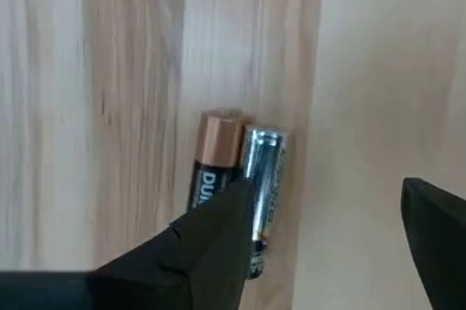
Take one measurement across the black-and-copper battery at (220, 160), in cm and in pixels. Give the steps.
True size ≈ 1.3 cm
Endpoints: (196, 157), (236, 163)
Size in the image = √((236 − 196)² + (163 − 157)²) = 40 px
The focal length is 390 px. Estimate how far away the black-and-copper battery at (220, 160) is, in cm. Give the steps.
Depth = focal length × true size / size in the image = 390 × 1.3 / 40 = 12.7 cm
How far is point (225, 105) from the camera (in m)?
0.124
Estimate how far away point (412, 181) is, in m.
0.104
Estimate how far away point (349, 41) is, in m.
0.119
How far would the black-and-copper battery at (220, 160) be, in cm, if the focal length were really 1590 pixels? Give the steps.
Depth = focal length × true size / size in the image = 1590 × 1.3 / 40 = 51.7 cm
